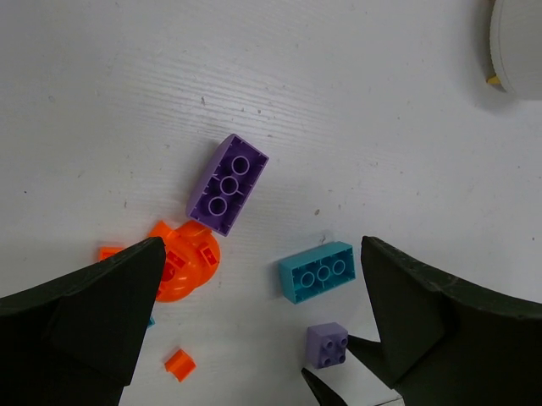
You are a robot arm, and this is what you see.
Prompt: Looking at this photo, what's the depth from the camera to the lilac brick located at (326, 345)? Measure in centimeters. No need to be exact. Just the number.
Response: 28

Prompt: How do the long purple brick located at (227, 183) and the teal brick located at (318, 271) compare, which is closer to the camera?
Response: long purple brick

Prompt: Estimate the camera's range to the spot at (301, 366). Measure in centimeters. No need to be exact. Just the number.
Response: 30

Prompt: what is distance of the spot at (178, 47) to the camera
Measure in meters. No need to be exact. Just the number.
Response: 0.22

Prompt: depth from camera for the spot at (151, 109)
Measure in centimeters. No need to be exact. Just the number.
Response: 21

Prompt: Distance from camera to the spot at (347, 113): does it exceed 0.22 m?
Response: yes

